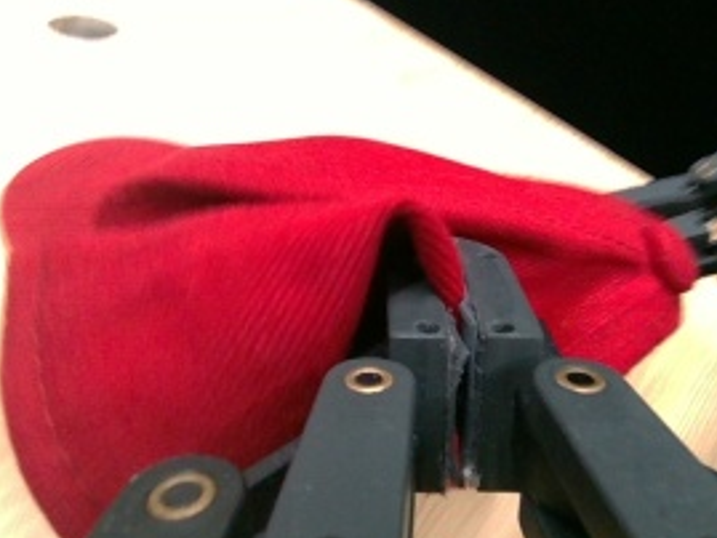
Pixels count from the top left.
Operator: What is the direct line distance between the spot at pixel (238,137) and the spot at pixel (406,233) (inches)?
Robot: 11.5 inches.
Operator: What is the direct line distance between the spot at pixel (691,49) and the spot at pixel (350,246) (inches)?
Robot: 34.8 inches.
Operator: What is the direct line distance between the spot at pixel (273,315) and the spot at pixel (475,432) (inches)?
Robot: 1.4 inches.
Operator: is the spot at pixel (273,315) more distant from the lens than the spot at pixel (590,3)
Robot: No.
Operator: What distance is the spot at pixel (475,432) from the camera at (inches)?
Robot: 3.3 inches.
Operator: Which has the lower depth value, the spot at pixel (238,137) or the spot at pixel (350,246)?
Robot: The spot at pixel (350,246).
